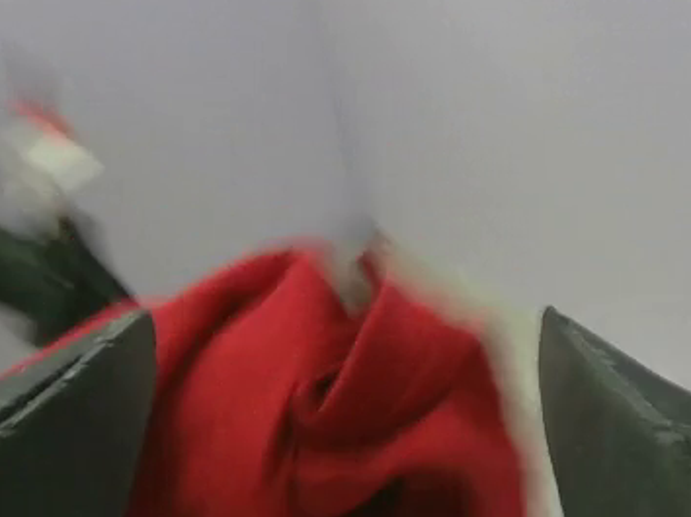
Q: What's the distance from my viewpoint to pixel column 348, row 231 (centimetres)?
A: approx. 112.9 centimetres
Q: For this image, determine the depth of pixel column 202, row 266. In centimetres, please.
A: approx. 102.4 centimetres
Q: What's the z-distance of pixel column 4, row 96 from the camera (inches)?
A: approx. 31.3 inches
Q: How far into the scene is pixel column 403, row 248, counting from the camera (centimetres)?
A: approx. 105.1 centimetres
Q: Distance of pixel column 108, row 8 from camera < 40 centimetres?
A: no
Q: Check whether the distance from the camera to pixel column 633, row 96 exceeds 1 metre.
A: no
